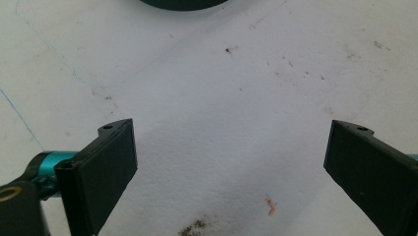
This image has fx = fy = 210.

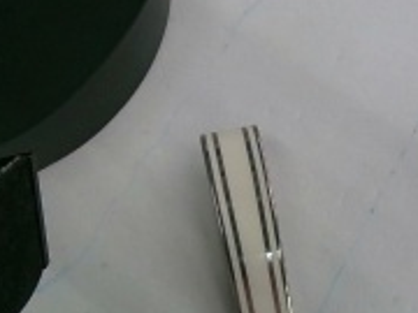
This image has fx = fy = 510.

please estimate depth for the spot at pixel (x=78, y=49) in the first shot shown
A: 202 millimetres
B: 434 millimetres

A

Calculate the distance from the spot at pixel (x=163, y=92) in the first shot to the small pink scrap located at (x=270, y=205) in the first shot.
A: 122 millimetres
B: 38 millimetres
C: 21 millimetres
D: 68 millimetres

A

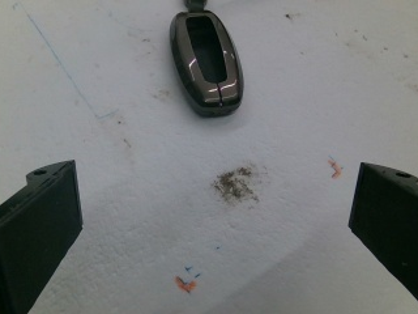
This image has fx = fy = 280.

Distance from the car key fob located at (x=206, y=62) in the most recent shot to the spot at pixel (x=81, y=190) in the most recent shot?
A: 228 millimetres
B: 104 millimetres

B

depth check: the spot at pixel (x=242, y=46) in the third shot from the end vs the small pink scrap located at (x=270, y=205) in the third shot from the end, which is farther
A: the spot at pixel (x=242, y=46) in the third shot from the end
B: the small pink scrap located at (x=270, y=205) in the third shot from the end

A

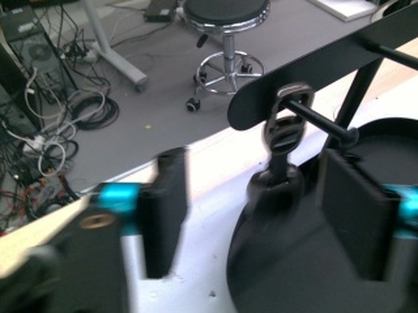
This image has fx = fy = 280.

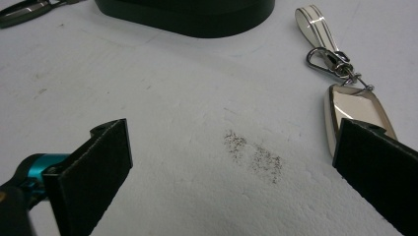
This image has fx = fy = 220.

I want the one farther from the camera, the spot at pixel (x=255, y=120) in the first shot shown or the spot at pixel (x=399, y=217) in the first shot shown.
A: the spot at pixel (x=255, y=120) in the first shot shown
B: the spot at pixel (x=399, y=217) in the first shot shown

A

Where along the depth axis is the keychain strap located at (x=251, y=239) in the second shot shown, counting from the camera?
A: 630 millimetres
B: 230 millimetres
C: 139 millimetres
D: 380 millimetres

C

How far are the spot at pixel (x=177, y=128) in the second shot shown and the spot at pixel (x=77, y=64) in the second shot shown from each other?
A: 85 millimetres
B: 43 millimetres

B

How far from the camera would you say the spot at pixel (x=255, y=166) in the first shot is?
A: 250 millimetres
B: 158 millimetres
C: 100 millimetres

B

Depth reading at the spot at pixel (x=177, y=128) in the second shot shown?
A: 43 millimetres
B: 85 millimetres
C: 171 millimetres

C

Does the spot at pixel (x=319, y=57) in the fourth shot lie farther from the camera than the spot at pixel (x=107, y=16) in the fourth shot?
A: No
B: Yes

A

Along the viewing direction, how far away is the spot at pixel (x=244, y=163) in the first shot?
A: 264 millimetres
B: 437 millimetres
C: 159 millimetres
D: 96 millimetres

C

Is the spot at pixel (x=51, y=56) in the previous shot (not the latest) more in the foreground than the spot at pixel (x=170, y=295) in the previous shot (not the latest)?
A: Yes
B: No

B

